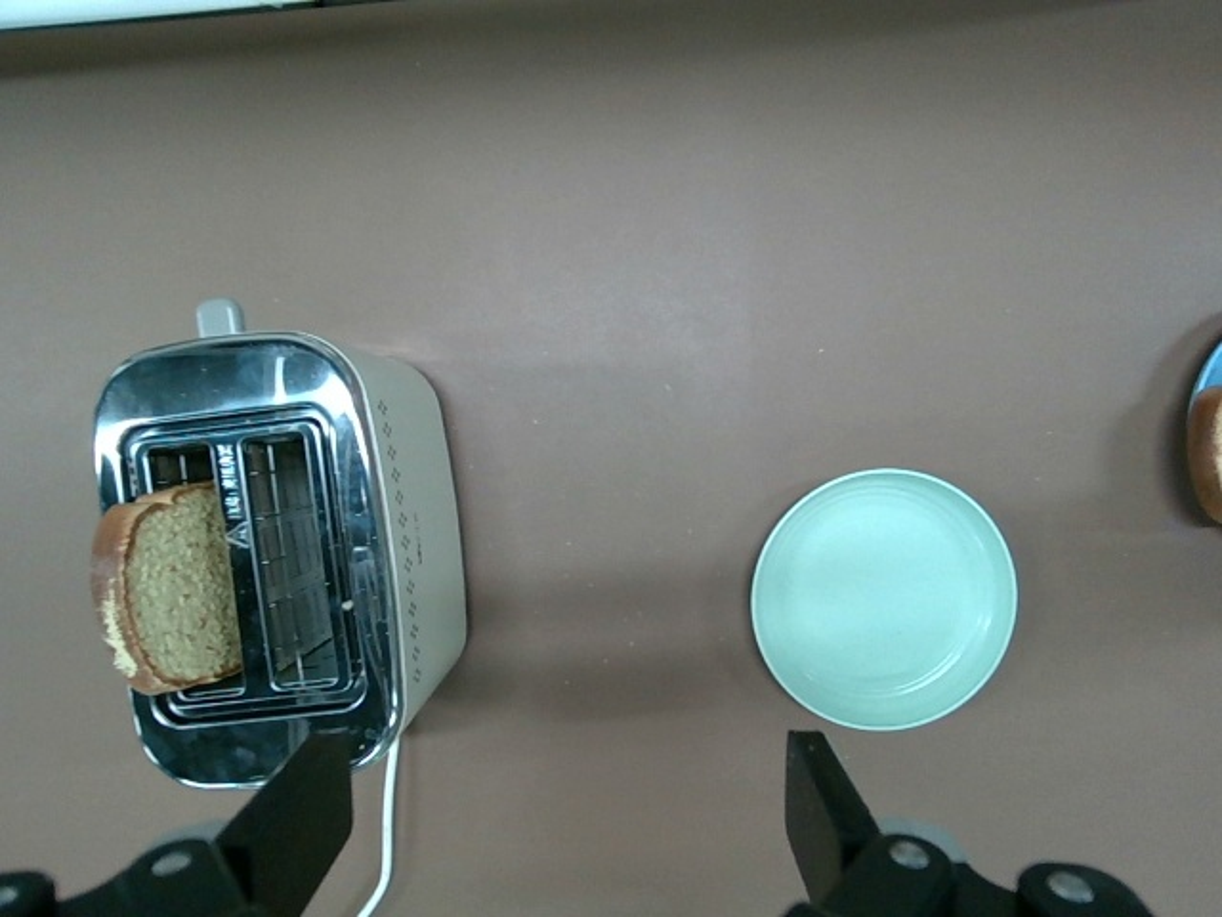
Sorting the image centre and the toaster by x ascending, which comes first, the object or the centre? Answer: The object
If the robot kept only the right half of the image, would the toaster still be visible? Answer: No
